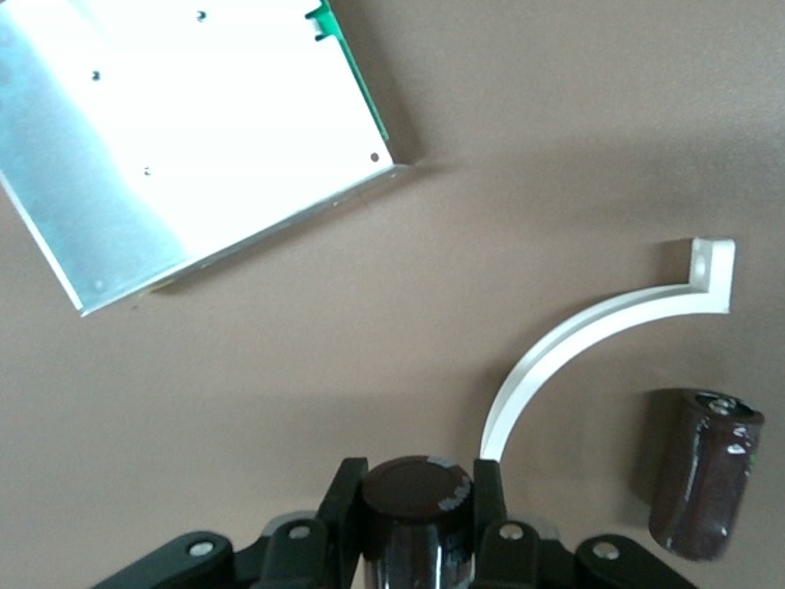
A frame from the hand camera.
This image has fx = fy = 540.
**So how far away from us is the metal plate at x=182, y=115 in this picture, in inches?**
~6.9 inches

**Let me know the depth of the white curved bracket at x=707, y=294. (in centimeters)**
~18.8 centimeters

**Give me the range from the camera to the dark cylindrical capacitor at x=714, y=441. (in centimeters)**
~20.0 centimeters

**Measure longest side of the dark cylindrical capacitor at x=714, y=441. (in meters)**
~0.065 meters

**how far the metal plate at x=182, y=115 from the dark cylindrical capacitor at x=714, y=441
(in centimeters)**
~21.8 centimeters

